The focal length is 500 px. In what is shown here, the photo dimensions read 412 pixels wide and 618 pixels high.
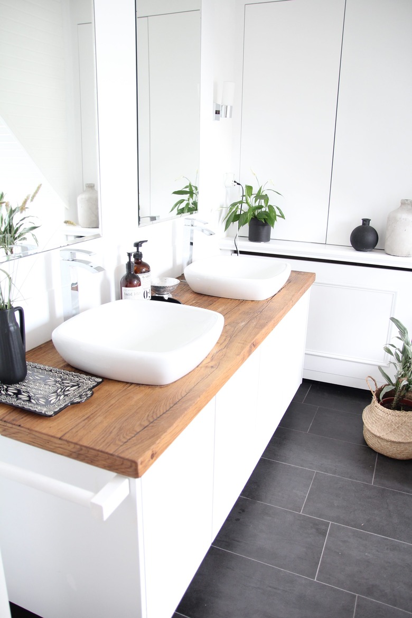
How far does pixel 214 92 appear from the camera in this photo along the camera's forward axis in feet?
8.51

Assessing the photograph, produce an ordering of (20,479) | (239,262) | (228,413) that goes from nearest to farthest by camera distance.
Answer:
(20,479)
(228,413)
(239,262)

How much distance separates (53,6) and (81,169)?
445mm

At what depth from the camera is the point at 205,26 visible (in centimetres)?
237

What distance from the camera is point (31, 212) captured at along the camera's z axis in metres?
1.39

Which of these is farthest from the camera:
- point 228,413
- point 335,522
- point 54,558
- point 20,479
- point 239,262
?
point 239,262

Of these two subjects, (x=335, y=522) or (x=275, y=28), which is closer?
(x=335, y=522)

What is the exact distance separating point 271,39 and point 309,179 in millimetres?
786

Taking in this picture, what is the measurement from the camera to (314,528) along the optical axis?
1.88 m

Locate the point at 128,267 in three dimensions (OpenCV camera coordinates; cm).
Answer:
(-27, -15, 174)

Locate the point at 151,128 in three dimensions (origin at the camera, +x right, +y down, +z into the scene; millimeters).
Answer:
(-214, -711, 1978)

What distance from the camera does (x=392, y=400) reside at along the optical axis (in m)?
2.40

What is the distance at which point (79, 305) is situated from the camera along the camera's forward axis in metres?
1.66

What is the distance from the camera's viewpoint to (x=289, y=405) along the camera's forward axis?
279 centimetres

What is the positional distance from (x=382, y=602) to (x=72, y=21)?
2.00 metres

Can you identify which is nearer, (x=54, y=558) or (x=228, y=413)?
(x=54, y=558)

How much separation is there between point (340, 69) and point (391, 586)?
2.42m

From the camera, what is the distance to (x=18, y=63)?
128 cm

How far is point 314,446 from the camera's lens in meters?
2.39

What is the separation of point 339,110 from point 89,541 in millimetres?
2461

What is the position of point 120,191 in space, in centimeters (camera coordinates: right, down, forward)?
(-31, -43, 182)

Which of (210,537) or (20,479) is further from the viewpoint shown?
(210,537)

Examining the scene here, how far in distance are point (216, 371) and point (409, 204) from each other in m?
1.75
